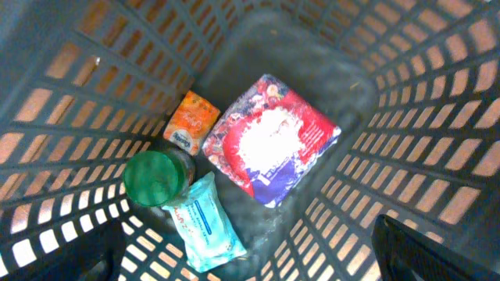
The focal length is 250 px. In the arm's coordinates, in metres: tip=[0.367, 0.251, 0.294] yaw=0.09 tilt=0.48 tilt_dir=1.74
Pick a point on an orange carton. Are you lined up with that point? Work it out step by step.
Orange carton: pixel (193, 119)
Going straight down, the gripper lands at: (257, 171)
Error right in the picture: about -0.087 m
Error up in the picture: about 0.066 m
Picture right, in the arm's axes = (cos(yaw), sin(yaw)) = (cos(0.09), sin(0.09)) = (0.996, 0.090)
Picture up, in the arm's axes = (-sin(yaw), cos(yaw)) = (-0.090, 0.996)
Move = error right * picture right + error up * picture up = -0.087 * (0.996, 0.090) + 0.066 * (-0.090, 0.996) = (-0.093, 0.058) m
New position = tip + move = (0.367, 0.251) + (-0.093, 0.058) = (0.274, 0.309) m
Length of the move = sqrt((-0.093)^2 + 0.058^2) = 0.110 m
Lined up (within 0.02 m)? 0.110 >= 0.02, so no
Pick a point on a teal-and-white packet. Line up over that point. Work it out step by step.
Teal-and-white packet: pixel (214, 246)
Going straight down, the gripper lands at: (257, 171)
Error right in the picture: about -0.056 m
Error up in the picture: about -0.101 m
Picture right, in the arm's axes = (cos(yaw), sin(yaw)) = (cos(0.09), sin(0.09)) = (0.996, 0.090)
Picture up, in the arm's axes = (-sin(yaw), cos(yaw)) = (-0.090, 0.996)
Move = error right * picture right + error up * picture up = -0.056 * (0.996, 0.090) + (-0.101) * (-0.090, 0.996) = (-0.047, -0.106) m
New position = tip + move = (0.367, 0.251) + (-0.047, -0.106) = (0.320, 0.145) m
Length of the move = sqrt((-0.047)^2 + (-0.106)^2) = 0.116 m
Lined up before the move (within 0.02 m)? 0.116 >= 0.02, so no
